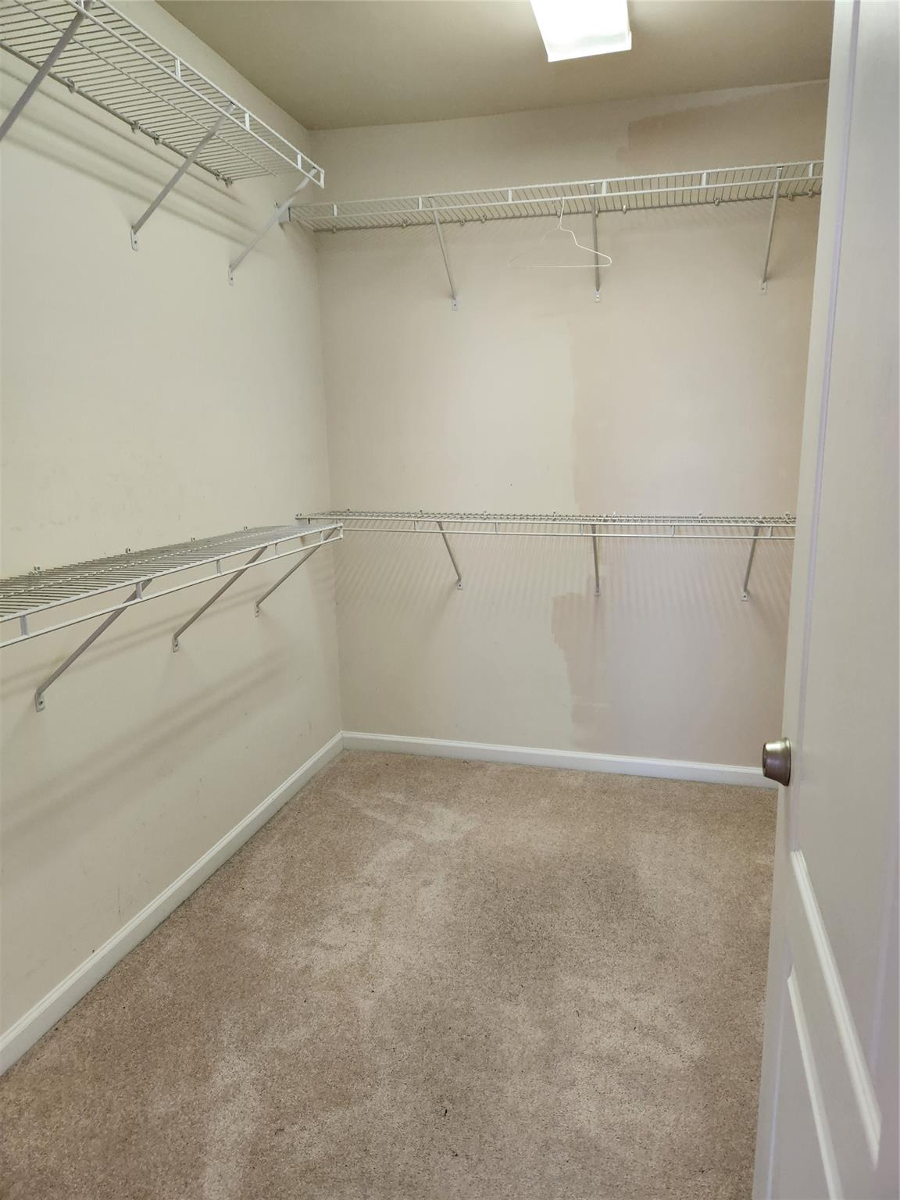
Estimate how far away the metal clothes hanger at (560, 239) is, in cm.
255.9
